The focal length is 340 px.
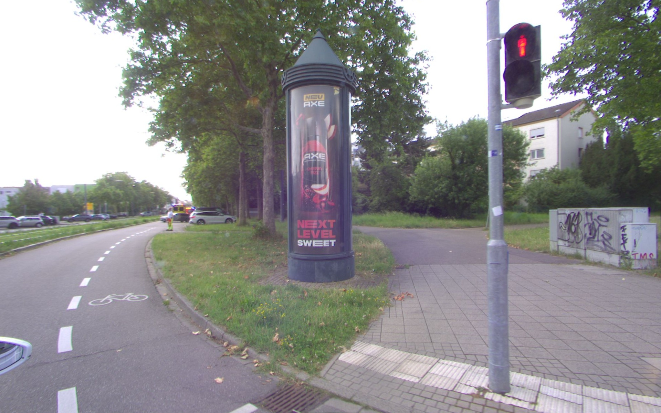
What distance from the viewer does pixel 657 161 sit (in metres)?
34.8

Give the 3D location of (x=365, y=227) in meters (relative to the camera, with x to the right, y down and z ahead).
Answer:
(2.56, 1.05, 24.69)

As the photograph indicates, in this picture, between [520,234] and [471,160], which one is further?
[471,160]

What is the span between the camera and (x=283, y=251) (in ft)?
37.8

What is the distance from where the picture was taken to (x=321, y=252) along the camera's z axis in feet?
23.2

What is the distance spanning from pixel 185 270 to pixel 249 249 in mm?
3831

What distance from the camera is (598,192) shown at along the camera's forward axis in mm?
38511

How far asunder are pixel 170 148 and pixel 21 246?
29.4 feet

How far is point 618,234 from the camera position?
8.44 metres

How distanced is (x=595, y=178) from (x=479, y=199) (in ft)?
70.5

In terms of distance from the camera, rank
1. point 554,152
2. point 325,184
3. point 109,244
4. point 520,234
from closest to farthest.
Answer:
point 325,184
point 109,244
point 520,234
point 554,152

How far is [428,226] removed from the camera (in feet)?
78.0

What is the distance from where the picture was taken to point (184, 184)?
5606 cm

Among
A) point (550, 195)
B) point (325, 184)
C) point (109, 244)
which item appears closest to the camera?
point (325, 184)

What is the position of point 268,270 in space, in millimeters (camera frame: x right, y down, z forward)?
(-1556, 1381, 8421)

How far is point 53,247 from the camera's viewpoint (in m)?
14.0

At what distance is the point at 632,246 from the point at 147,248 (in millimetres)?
15676

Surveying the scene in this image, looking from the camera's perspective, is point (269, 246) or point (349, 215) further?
point (269, 246)

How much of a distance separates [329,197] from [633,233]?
7360mm

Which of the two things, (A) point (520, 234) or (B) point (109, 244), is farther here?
(A) point (520, 234)

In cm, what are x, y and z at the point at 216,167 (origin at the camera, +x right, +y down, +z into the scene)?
(-1165, -443, 3433)

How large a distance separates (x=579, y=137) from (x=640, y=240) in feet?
157

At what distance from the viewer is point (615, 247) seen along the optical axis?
8.52m
